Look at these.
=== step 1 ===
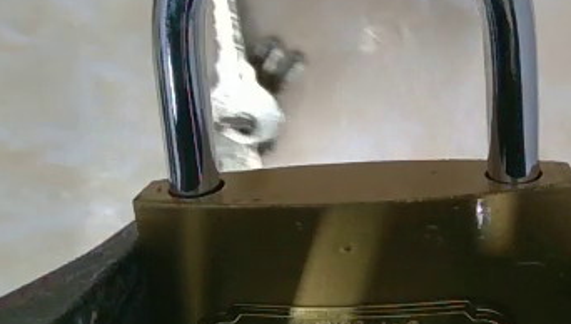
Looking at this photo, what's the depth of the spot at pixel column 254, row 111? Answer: Roughly 18.3 centimeters.
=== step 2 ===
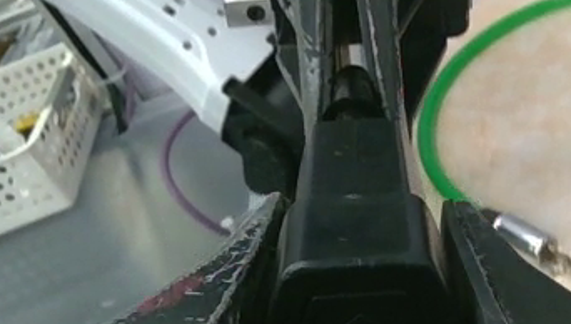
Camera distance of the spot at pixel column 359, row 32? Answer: Roughly 17.9 centimeters.
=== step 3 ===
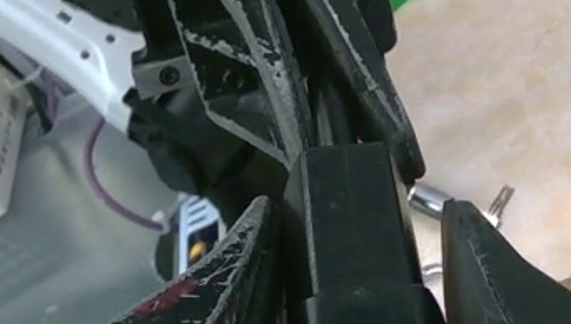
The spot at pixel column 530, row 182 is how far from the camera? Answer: Roughly 46.2 centimeters.
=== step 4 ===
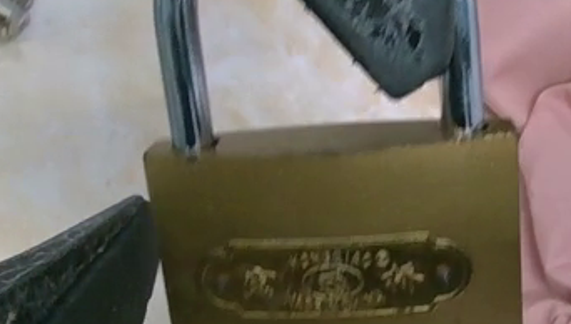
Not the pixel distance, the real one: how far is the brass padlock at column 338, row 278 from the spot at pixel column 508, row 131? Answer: Roughly 3.9 centimeters.
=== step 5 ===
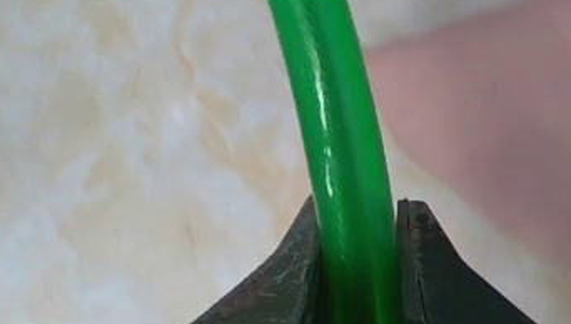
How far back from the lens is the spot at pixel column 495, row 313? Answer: Roughly 8.7 centimeters.
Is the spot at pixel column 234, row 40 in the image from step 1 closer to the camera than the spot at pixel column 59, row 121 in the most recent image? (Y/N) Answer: Y.
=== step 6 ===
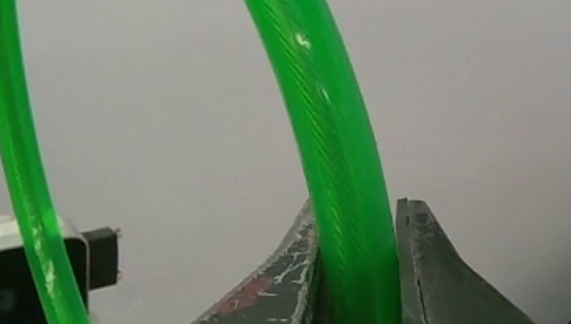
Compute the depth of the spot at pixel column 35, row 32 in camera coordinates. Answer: Roughly 56.1 centimeters.
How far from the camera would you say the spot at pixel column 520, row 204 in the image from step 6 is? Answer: Roughly 69.7 centimeters.
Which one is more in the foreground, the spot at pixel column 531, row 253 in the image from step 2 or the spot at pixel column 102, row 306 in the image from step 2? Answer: The spot at pixel column 531, row 253 in the image from step 2.
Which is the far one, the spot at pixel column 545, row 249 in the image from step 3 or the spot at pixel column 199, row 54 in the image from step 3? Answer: The spot at pixel column 545, row 249 in the image from step 3.
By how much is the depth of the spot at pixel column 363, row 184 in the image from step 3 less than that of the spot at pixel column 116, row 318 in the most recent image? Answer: 53.5 centimeters.
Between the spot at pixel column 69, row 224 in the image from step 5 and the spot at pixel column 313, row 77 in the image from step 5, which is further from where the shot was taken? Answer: The spot at pixel column 69, row 224 in the image from step 5.
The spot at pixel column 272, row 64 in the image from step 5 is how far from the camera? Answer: Roughly 25.6 centimeters.
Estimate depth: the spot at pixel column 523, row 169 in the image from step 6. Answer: Roughly 68.3 centimeters.
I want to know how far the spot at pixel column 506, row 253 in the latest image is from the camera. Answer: Roughly 71.5 centimeters.
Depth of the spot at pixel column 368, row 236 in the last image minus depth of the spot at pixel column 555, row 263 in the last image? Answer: Roughly -61.9 centimeters.
